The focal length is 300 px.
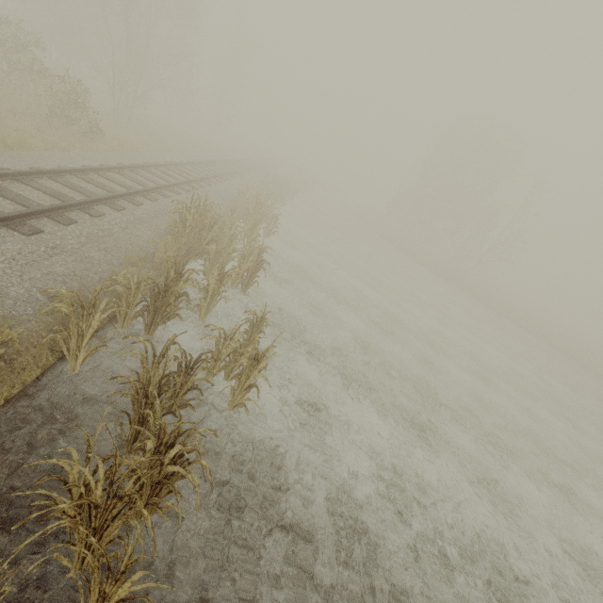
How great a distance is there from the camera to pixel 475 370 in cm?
1447

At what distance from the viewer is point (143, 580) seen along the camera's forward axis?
3.40 metres

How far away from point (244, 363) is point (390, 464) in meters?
4.31

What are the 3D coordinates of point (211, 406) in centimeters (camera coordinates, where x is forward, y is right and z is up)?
(573, -171, -200)

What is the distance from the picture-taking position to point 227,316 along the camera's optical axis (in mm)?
8430

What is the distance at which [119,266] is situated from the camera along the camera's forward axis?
6.99 m

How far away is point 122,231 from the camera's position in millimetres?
8188

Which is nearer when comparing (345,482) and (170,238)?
(345,482)

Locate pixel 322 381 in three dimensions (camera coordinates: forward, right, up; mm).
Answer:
(8078, 568, -2133)

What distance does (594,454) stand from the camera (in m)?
12.7

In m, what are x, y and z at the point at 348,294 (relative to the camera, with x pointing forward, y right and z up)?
(14.93, 2.31, 0.35)

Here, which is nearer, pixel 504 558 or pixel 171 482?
pixel 171 482

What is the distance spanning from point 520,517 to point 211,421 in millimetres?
7816

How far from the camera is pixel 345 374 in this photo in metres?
8.86

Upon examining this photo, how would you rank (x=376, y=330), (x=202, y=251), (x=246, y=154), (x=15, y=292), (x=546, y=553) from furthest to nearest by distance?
1. (x=246, y=154)
2. (x=376, y=330)
3. (x=202, y=251)
4. (x=546, y=553)
5. (x=15, y=292)

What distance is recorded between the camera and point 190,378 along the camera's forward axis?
187 inches

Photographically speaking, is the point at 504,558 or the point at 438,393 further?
the point at 438,393

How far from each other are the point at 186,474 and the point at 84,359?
307cm

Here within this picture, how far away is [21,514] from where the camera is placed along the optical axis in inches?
132

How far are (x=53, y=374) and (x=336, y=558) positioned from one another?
17.3 ft

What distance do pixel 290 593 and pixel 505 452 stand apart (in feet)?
28.4

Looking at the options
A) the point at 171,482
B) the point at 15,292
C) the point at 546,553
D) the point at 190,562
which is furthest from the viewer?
the point at 546,553

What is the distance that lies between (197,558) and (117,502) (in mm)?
1869
